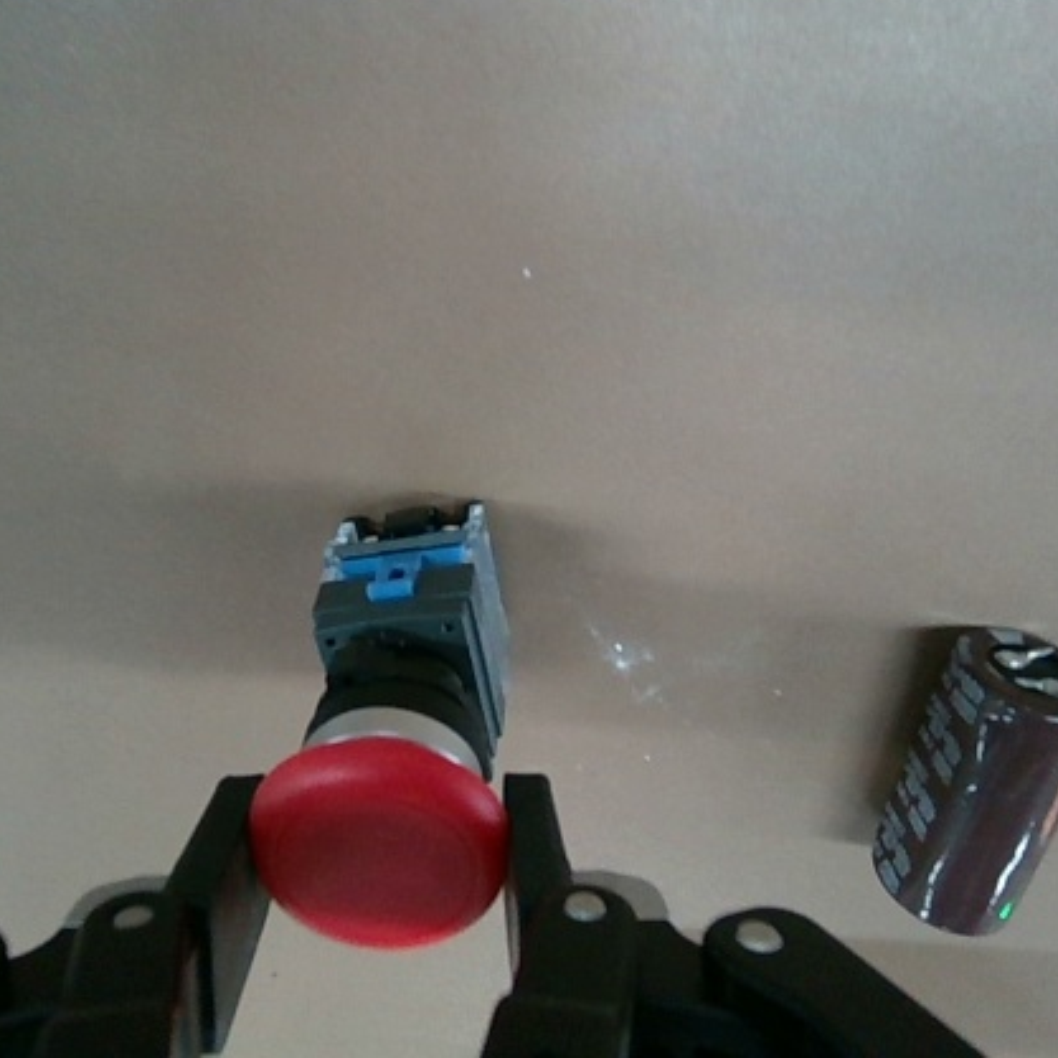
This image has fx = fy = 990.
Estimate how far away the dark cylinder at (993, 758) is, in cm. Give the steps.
Actual size: about 6.6 cm
Opposite edges: (918, 919), (1047, 643)
Apparent size = sqrt((1047 - 918)^2 + (919 - 643)^2) = 305 px
Depth = focal length * actual size / apparent size = 990 * 6.6 / 305 = 21.4 cm
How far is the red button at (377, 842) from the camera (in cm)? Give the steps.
Actual size: about 3.6 cm
Opposite edges: (249, 842), (506, 842)
Apparent size = 506 - 249 = 257 px
Depth = focal length * actual size / apparent size = 990 * 3.6 / 257 = 13.9 cm
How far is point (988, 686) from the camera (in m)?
0.194
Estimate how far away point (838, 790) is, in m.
0.229
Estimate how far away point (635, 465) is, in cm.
19.6
